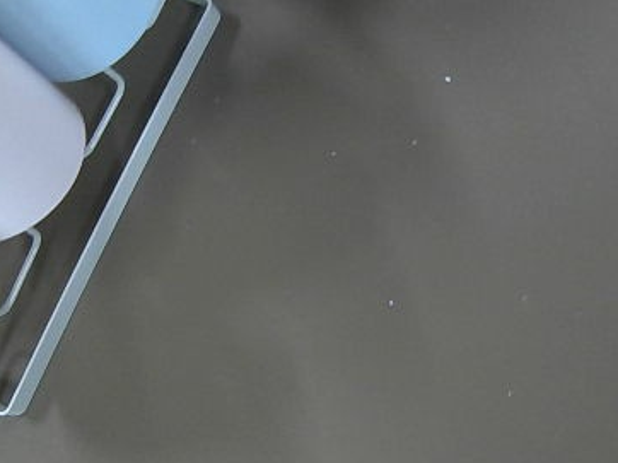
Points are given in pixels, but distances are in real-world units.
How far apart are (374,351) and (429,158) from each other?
0.091m

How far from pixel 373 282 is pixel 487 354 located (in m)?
0.059

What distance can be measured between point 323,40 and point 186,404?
0.182m

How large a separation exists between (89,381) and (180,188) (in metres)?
0.099

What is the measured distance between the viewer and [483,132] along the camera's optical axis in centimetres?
35.8

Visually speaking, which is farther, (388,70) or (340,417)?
(388,70)

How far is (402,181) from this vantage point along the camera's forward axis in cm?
36.1

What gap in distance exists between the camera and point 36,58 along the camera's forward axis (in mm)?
293

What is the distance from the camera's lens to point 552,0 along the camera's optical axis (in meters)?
0.366

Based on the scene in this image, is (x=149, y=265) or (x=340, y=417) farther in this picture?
(x=149, y=265)

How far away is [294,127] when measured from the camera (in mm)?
378

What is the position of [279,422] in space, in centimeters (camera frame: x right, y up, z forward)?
(-1.3, -8.4, 34.9)

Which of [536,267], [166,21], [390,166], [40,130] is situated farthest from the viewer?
[166,21]

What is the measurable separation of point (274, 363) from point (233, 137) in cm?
10.9

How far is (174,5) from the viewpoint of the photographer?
0.395 meters

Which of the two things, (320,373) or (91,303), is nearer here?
(320,373)

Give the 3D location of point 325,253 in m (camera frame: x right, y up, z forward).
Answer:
(0.007, -0.010, 0.361)

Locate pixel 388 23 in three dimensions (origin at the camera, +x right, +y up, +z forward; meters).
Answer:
(0.038, 0.099, 0.380)

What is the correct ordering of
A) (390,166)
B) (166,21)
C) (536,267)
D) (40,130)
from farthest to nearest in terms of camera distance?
1. (166,21)
2. (390,166)
3. (536,267)
4. (40,130)

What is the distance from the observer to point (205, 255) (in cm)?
37.3

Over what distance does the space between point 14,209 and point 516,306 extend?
20.4 cm

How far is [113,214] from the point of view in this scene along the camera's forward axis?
37.9 centimetres

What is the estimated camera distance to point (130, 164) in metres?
0.377
